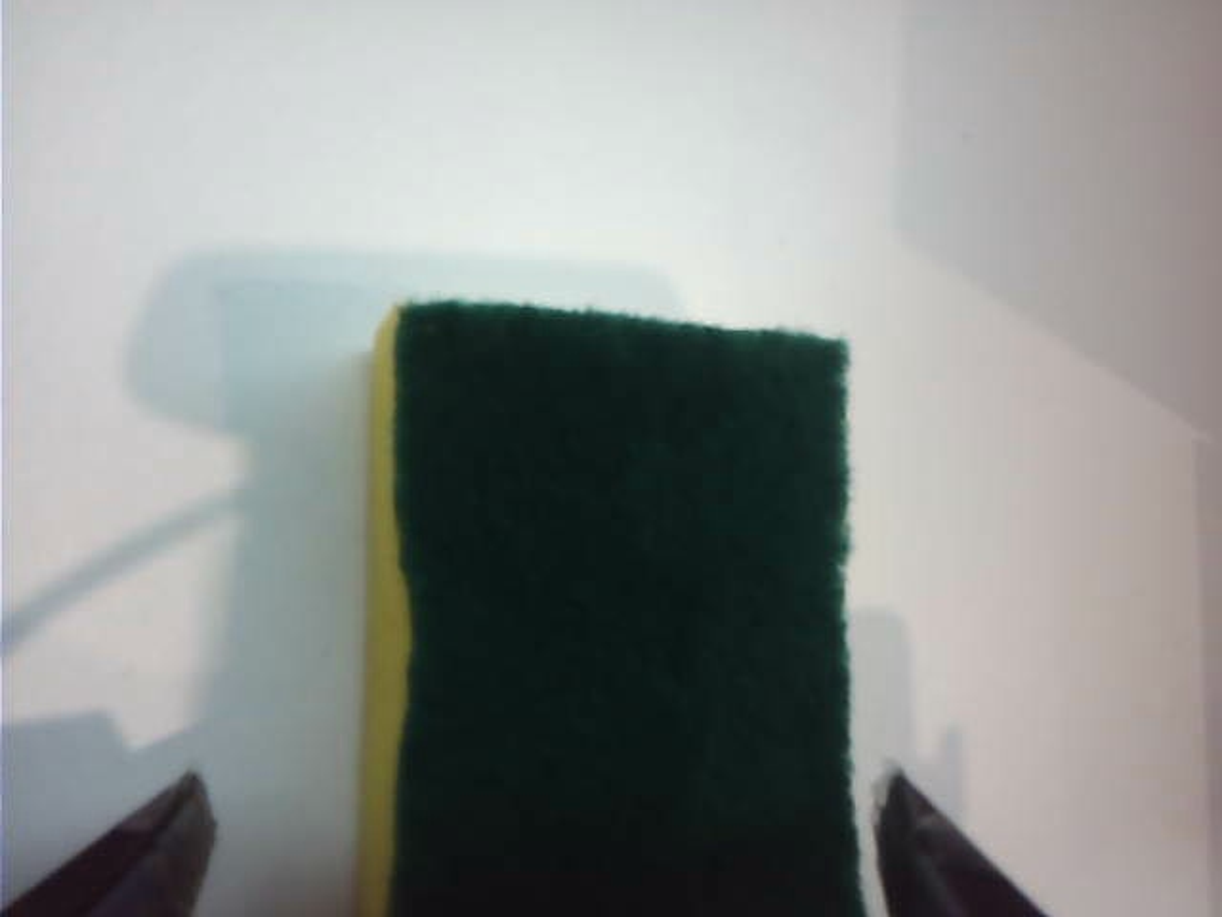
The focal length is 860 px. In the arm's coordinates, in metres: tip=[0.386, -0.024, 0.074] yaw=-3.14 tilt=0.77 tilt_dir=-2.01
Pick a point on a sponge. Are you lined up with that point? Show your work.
Sponge: pixel (608, 491)
Where the gripper would land, going straight down: (509, 784)
Gap right in the picture ≈ 0.011 m
Gap up in the picture ≈ 0.037 m
Picture right, in the arm's axes = (cos(yaw), sin(yaw)) = (cos(-3.14), sin(-3.14)) = (-1.000, -0.002)
Picture up, in the arm's axes = (-sin(yaw), cos(yaw)) = (0.002, -1.000)
Move = gap right × picture right + gap up × picture up = 0.011 × (-1.000, -0.002) + 0.037 × (0.002, -1.000) = (-0.011, -0.037) m
New position = tip + move = (0.386, -0.024) + (-0.011, -0.037) = (0.375, -0.061) m
Length of the move = √((-0.011)² + (-0.037)²) = 0.039 m
Lined up (within 0.02 m)? 0.039 ≥ 0.02, so no
